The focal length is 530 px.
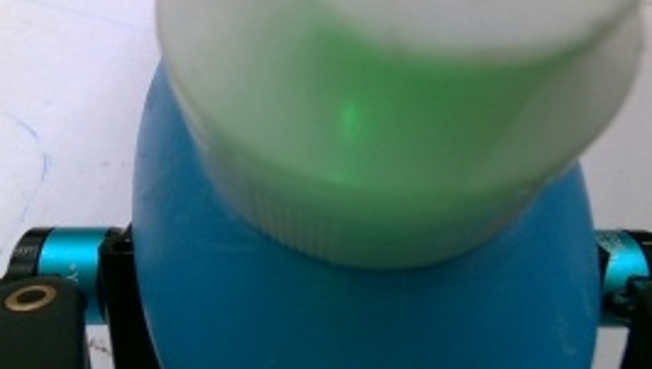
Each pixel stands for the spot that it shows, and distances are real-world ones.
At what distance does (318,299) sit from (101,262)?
0.039 metres

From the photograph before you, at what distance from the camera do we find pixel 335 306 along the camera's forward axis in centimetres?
6.6

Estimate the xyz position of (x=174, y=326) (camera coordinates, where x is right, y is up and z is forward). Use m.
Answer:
(-0.020, -0.019, 0.070)

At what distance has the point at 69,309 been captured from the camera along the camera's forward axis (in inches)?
2.67

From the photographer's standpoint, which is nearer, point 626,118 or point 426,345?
point 426,345

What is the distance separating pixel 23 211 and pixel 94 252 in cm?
17.4

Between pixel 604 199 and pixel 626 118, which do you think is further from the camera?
pixel 626 118

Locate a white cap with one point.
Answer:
(372, 186)

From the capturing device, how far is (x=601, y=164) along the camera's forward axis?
0.846ft

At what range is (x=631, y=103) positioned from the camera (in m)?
0.276

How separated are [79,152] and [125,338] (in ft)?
0.605

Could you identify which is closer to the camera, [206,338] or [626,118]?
[206,338]

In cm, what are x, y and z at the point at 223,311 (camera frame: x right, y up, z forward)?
(-1.3, -1.6, 6.8)

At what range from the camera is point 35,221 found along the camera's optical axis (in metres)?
0.226

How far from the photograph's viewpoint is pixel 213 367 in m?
0.067

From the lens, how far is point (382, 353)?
0.066m

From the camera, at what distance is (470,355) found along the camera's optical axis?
6.8 cm

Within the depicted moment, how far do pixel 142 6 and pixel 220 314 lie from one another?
0.873 feet
